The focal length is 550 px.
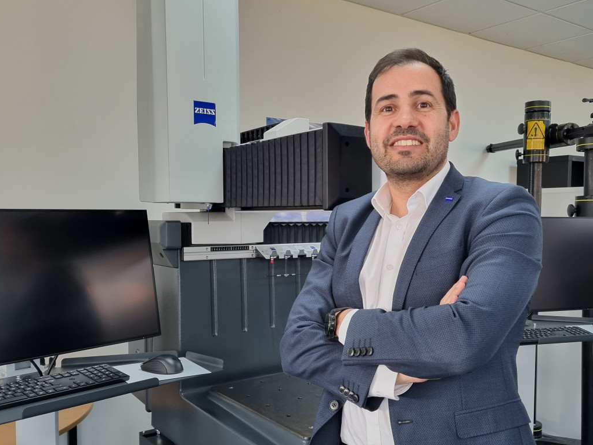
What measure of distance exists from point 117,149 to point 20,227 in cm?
128

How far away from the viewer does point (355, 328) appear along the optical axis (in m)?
0.99

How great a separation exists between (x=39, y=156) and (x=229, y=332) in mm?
1263

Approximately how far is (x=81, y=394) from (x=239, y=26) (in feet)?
7.08

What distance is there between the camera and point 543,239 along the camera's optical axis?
2.29m

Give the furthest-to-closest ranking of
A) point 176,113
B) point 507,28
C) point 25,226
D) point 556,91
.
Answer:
point 556,91 > point 507,28 > point 176,113 > point 25,226

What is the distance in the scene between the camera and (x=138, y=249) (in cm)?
139

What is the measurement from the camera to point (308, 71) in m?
3.08

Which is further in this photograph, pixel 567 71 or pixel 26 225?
pixel 567 71

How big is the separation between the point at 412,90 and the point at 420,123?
0.23 feet

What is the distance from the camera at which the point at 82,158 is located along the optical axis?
2377mm

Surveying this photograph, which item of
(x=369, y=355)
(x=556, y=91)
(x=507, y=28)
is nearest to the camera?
(x=369, y=355)

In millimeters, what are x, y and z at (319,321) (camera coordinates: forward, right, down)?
(1148, 49, 210)

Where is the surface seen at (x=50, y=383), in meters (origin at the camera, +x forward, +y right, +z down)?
(1.22, -0.53, 0.35)

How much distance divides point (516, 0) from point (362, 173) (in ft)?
8.43

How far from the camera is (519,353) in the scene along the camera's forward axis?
2.60 metres

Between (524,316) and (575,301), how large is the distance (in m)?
1.51

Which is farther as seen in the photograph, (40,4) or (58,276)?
(40,4)

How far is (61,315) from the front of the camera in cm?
126

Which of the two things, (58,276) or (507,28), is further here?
(507,28)

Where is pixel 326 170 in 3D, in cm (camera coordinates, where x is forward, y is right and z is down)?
(115, 6, -11)

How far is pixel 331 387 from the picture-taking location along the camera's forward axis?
1052 mm

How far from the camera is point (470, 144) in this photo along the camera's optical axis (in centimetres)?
378
